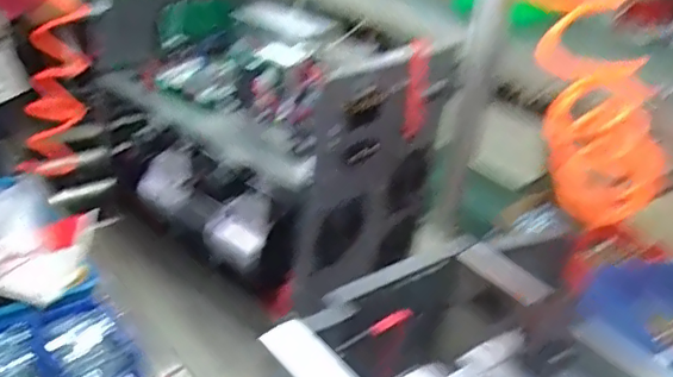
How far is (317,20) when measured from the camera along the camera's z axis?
1.117 m

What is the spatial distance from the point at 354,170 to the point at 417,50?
7.79 inches

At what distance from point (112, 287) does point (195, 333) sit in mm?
215

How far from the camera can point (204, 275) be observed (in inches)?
58.93

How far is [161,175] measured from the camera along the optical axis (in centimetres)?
116.3

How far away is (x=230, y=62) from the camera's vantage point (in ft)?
3.450

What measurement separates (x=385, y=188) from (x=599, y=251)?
0.598m

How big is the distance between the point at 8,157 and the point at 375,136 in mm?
1018

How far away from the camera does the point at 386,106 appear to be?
0.914 m

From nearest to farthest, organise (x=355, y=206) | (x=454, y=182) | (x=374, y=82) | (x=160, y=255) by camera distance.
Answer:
1. (x=374, y=82)
2. (x=355, y=206)
3. (x=454, y=182)
4. (x=160, y=255)

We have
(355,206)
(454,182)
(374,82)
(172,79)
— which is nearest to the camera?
(374,82)

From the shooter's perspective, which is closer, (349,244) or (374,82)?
(374,82)

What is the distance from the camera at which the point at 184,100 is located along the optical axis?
1.088m

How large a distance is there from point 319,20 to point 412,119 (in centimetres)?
27.4

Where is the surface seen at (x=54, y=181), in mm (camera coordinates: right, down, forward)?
(-616, -16, 1412)

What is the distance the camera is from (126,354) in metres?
0.877

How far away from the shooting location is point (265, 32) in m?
1.074

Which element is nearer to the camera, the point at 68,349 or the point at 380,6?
the point at 68,349

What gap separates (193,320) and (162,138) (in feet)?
1.619

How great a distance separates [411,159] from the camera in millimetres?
1072

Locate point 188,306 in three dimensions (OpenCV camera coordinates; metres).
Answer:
(-0.333, 0.265, 1.469)

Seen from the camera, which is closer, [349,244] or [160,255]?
[349,244]

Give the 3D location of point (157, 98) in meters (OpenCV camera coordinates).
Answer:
(-0.311, -0.158, 1.140)
